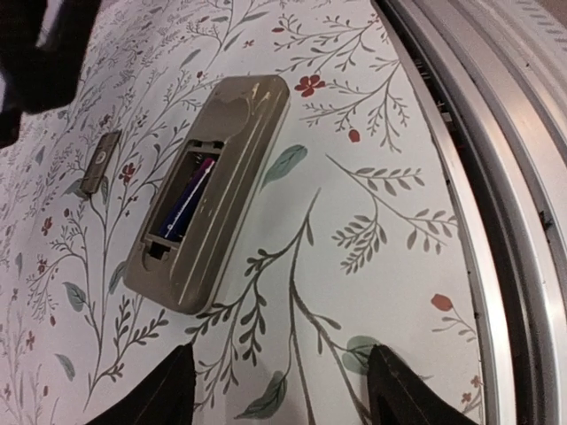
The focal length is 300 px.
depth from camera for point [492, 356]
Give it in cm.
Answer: I'd say 8.7 cm.
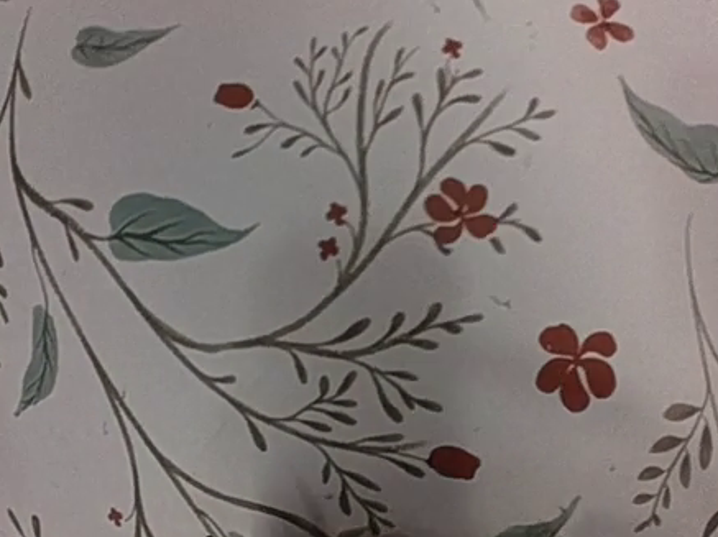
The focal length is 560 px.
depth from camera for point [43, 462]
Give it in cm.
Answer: I'd say 11.1 cm.
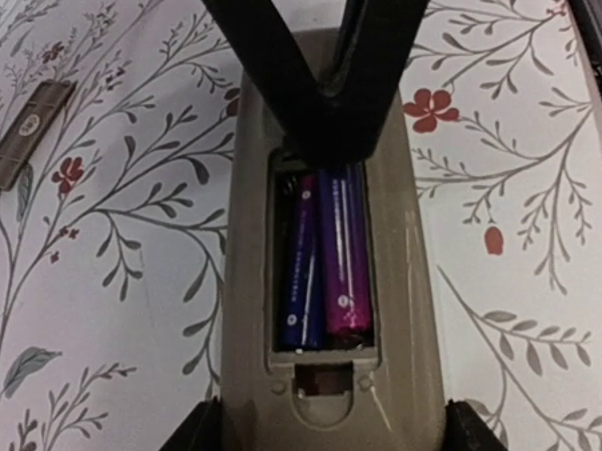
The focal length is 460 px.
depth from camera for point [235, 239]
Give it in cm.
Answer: I'd say 10.6 cm.
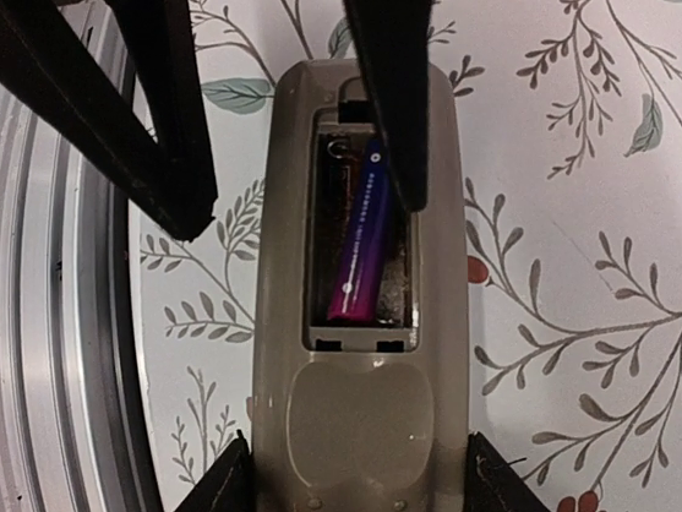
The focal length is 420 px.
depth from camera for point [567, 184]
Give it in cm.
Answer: I'd say 10.4 cm.
